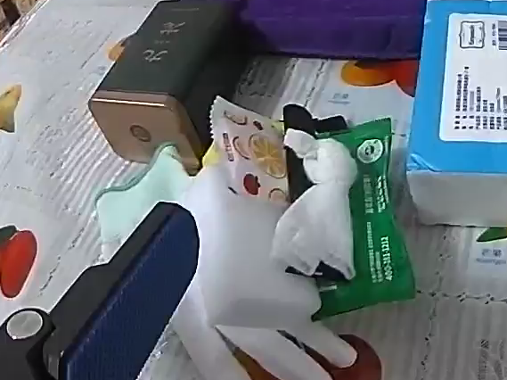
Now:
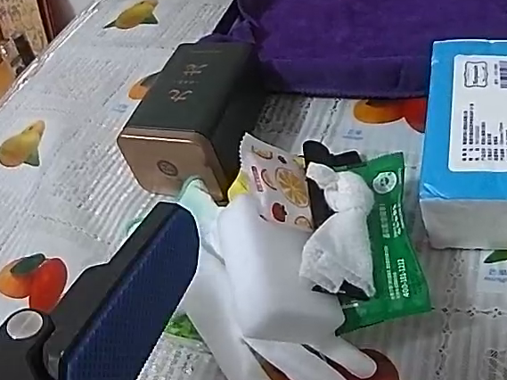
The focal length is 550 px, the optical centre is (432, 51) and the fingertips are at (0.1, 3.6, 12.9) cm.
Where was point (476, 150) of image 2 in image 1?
[470, 118]
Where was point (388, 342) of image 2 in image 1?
[370, 329]
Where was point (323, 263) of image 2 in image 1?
[298, 242]
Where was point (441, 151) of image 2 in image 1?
[432, 118]
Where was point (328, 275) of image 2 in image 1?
[303, 255]
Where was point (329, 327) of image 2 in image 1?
[305, 312]
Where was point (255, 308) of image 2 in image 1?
[225, 289]
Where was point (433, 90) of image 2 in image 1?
[426, 51]
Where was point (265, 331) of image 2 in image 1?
[235, 315]
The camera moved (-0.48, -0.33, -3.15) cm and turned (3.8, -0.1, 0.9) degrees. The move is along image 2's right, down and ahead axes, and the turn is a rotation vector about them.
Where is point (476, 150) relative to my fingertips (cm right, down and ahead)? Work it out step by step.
Match in image 1: (470, 118)
Lens distortion: small
Without the rotation = (470, 118) rotated by (-3.8, 0.1, -0.9) degrees = (473, 155)
Disparity in y = 155 − 150 = 5 px, too small to triangulate
Depth by eye ≈ 33.6 cm
Right of the camera = (x − centre x) × depth ÷ focal length = (476 − 432) × 33.6 ÷ 550 = 2.7 cm
Down from the camera = (y − centre y) × depth ÷ focal length = (150 − 51) × 33.6 ÷ 550 = 6.0 cm
From the fingertips = (right, down, depth) − fingertips = (2.7, 6.0, 33.6) − (0.1, 3.6, 12.9) = (2.6, 2.4, 20.7) cm
Between the fingers? no
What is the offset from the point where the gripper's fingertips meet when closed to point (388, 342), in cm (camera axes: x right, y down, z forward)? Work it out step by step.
Match in image 1: (370, 329)
Lens distortion: too large to triangulate
Depth by eye ≈ 28.8 cm
Right of the camera ≈ -2.6 cm
Down from the camera ≈ 17.0 cm
From the fingertips = (right, down, depth) − fingertips = (-2.6, 17.0, 28.8) − (0.1, 3.6, 12.9) = (-2.7, 13.4, 15.9) cm
Between the fingers? no
